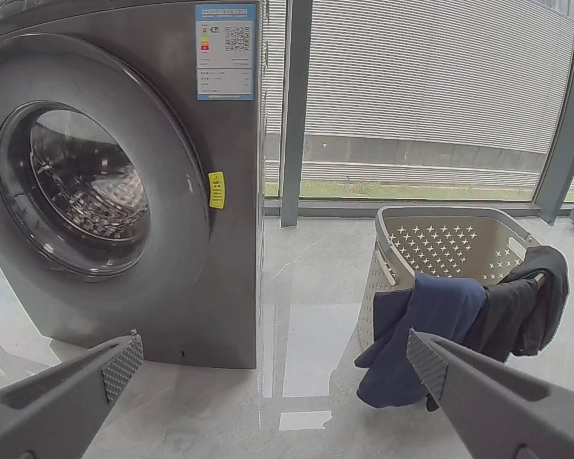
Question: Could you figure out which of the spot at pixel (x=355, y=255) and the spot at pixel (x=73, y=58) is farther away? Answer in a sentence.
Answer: Depth comparison of the spot at pixel (x=355, y=255) and the spot at pixel (x=73, y=58): the farther is the spot at pixel (x=355, y=255).

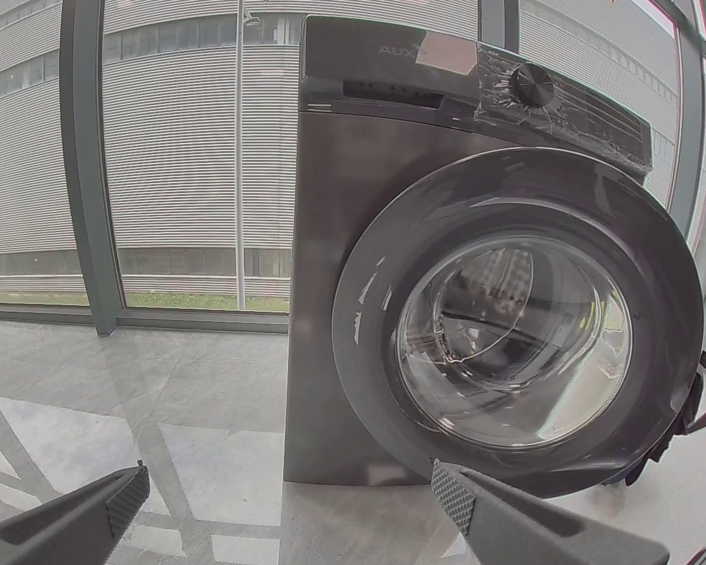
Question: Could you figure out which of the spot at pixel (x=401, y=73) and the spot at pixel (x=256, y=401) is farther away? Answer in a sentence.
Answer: Depth comparison of the spot at pixel (x=401, y=73) and the spot at pixel (x=256, y=401): the farther is the spot at pixel (x=256, y=401).

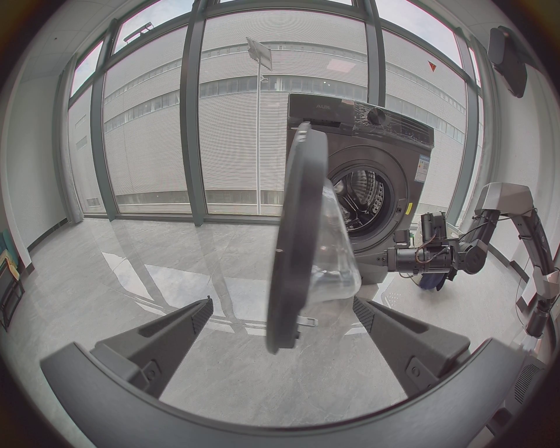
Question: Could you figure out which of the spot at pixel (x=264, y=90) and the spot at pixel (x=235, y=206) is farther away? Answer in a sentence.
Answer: Depth comparison of the spot at pixel (x=264, y=90) and the spot at pixel (x=235, y=206): the farther is the spot at pixel (x=235, y=206).

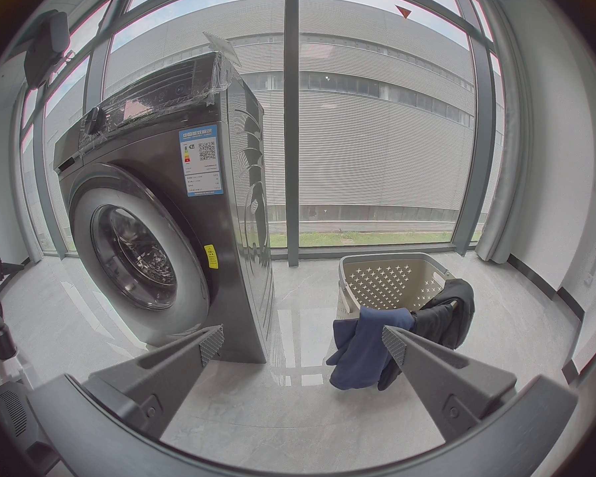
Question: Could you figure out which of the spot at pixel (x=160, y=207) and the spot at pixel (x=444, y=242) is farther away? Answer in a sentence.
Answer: Depth comparison of the spot at pixel (x=160, y=207) and the spot at pixel (x=444, y=242): the farther is the spot at pixel (x=444, y=242).

